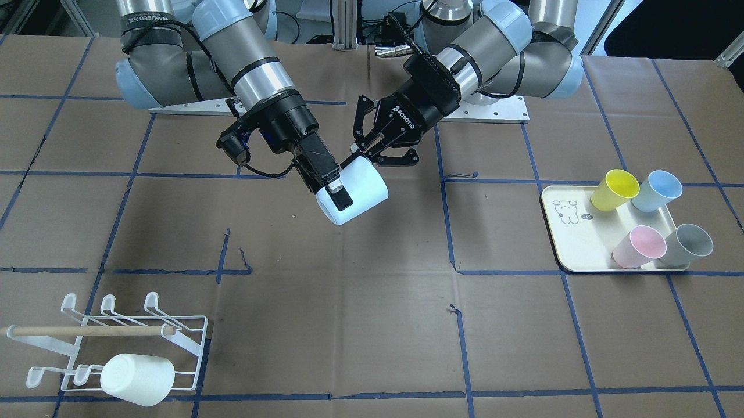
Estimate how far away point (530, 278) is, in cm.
86.7
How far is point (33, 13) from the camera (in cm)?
235.4
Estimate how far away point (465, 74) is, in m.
0.56
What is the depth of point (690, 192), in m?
0.98
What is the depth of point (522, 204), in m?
0.96
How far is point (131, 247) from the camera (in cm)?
86.3
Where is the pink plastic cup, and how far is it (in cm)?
(643, 245), 87.4 cm
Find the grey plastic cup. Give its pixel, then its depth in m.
(690, 241), 0.878 m
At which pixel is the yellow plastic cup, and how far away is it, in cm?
(619, 187), 93.8 cm
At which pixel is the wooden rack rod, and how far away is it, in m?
(160, 329), 0.607 m
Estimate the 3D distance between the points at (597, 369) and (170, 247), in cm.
89.7
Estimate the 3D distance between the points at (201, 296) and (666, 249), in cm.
94.9
